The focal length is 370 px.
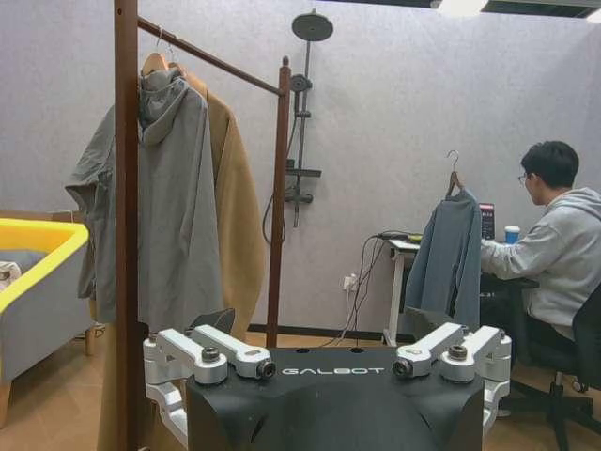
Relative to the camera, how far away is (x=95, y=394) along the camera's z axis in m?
1.730

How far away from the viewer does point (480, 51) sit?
235.1 cm

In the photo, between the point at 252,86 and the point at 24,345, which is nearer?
the point at 24,345

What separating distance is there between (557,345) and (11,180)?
10.769 ft

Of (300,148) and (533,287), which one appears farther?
(300,148)

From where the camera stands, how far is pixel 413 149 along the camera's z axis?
243.3cm

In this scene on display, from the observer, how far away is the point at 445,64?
7.756ft

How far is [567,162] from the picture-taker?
152.7cm

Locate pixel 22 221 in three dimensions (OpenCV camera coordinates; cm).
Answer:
(-155.1, -5.3, 202.1)

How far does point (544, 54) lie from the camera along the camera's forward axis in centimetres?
234.7

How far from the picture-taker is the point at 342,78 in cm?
238.5

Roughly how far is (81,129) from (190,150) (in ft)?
6.784

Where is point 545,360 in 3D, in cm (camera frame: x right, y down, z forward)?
(96.1, 51.4, 145.6)

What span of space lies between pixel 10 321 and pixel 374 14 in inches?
98.62

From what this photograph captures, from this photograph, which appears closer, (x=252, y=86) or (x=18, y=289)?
(x=18, y=289)

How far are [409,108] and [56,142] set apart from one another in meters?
2.372

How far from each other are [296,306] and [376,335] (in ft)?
1.942

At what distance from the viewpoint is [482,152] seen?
242.8 centimetres

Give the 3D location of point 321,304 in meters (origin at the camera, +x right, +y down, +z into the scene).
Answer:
(0.130, 0.514, 2.571)

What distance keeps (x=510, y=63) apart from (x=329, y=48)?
1169 millimetres

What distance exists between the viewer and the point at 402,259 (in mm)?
2232
